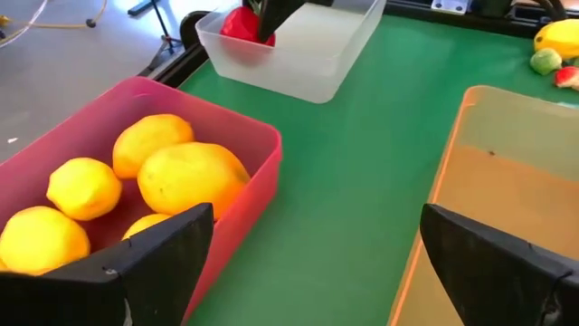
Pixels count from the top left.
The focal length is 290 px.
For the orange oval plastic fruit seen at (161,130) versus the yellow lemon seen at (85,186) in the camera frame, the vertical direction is up.
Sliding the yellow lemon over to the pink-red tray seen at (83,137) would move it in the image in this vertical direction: up.
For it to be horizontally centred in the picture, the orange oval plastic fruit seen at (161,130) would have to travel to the right.
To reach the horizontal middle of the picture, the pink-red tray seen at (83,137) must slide right.
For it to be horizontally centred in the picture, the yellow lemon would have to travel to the right.
